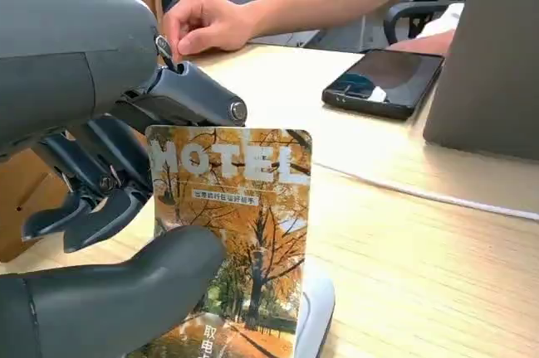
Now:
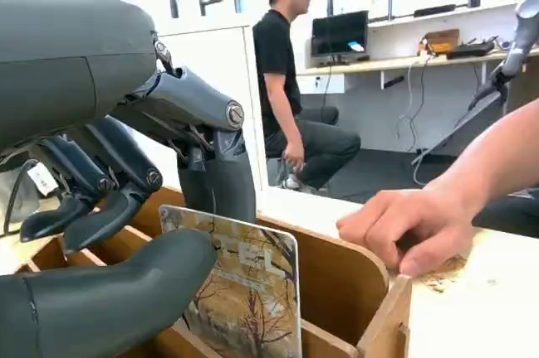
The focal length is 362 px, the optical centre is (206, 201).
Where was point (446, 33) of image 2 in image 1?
out of view
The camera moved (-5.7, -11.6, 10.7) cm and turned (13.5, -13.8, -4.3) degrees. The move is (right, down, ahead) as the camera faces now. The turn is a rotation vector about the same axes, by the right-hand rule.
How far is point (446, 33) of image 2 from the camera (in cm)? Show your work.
In image 1: out of view, so can't triangulate
Estimated depth ~ 222.6 cm
